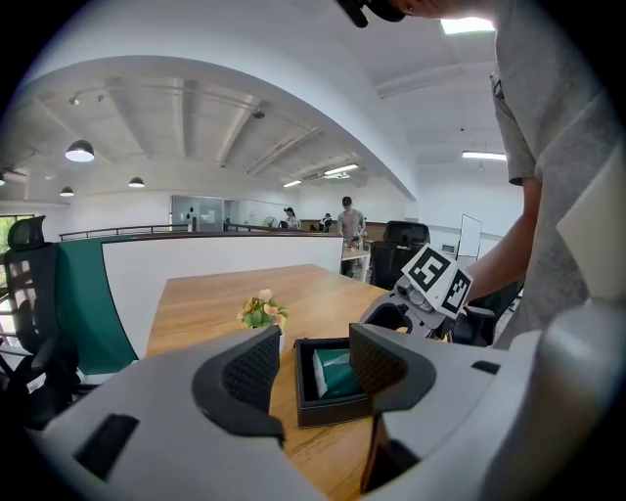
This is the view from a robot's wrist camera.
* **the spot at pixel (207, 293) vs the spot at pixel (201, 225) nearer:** the spot at pixel (207, 293)
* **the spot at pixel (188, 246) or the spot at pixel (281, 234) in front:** the spot at pixel (188, 246)
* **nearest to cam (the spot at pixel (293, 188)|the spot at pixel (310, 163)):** the spot at pixel (310, 163)
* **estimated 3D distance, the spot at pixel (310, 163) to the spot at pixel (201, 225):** 4.52 meters
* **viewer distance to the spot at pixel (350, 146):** 1.62 meters
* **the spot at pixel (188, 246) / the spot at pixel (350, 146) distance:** 1.99 meters
